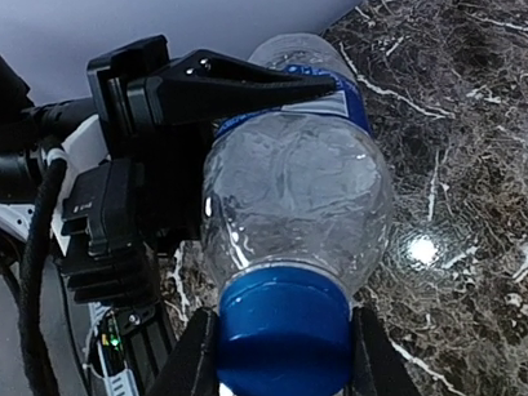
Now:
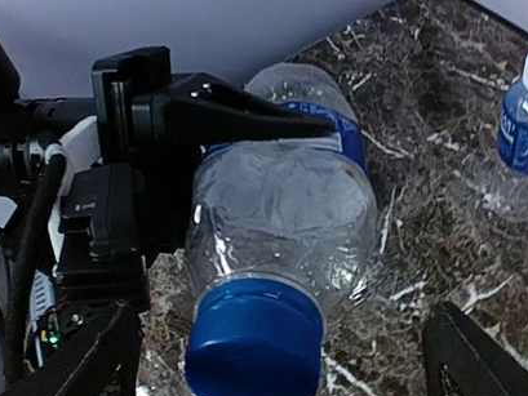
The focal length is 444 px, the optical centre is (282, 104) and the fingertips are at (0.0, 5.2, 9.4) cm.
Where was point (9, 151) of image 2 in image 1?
[23, 159]
